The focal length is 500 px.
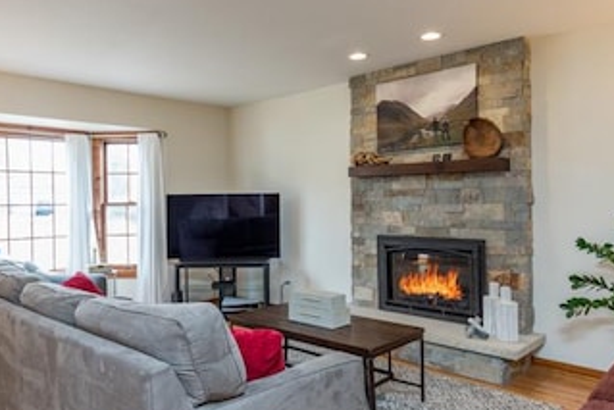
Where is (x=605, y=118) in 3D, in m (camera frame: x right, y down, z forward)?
(2.02, -0.59, 3.49)

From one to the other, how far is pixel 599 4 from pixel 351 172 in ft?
7.14

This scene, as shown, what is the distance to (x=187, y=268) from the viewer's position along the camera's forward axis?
16.9ft

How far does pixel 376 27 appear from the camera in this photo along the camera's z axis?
336 centimetres

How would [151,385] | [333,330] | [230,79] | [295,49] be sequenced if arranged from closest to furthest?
1. [151,385]
2. [333,330]
3. [295,49]
4. [230,79]

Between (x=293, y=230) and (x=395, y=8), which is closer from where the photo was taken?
(x=395, y=8)

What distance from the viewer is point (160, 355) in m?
1.46

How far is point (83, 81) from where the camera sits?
4532 mm

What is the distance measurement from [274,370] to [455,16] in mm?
2501

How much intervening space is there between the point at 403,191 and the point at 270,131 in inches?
73.2

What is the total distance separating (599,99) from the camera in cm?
351

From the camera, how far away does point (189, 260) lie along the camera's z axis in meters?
5.02

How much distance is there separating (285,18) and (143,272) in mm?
3219

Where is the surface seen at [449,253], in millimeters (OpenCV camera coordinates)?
(1138, 390, 4089)

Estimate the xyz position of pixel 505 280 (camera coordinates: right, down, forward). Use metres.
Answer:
(1.46, 0.56, 3.79)

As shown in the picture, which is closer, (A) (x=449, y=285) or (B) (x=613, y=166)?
(B) (x=613, y=166)

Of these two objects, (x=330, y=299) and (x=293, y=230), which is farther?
(x=293, y=230)

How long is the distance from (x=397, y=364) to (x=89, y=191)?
11.5ft

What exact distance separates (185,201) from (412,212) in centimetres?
230

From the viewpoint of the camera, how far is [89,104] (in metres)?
4.72

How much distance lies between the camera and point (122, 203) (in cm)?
539

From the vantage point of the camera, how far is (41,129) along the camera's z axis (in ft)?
16.1

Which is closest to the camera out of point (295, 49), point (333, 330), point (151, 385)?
point (151, 385)
